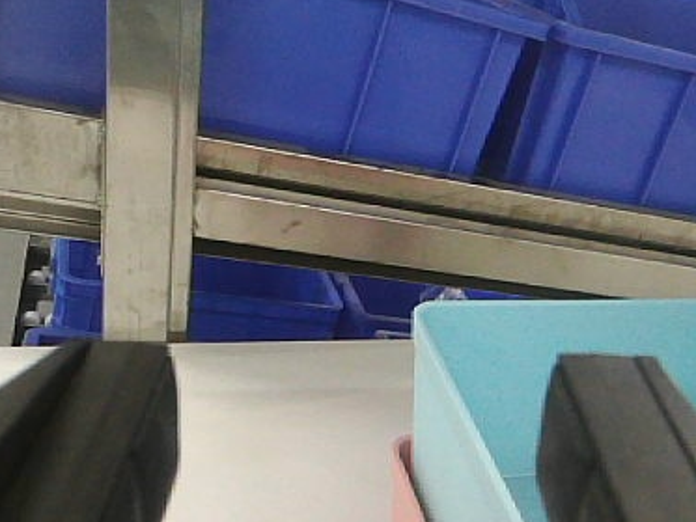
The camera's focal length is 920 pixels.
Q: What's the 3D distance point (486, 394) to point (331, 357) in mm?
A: 264 millimetres
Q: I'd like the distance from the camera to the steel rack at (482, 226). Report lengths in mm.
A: 782 millimetres
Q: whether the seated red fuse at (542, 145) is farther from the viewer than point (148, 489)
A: There isn't a seated red fuse in this view.
